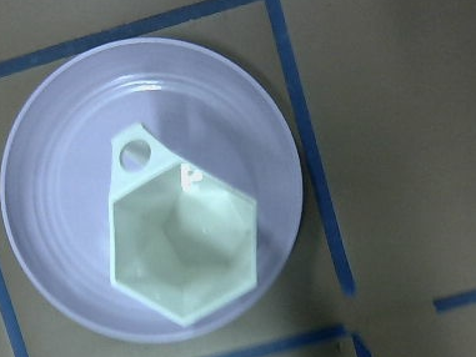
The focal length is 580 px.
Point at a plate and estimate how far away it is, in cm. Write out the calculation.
Pixel: (56, 204)
Endpoints: (151, 38), (151, 342)
Span in the image = 342 - 38 = 304 px
Real span ≈ 22.0 cm
Distance from the camera = focal length × real span / span in the image = 580 × 22.0 / 304 = 42.0 cm
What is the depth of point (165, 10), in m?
0.413
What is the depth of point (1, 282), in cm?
44.1
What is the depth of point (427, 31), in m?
0.414
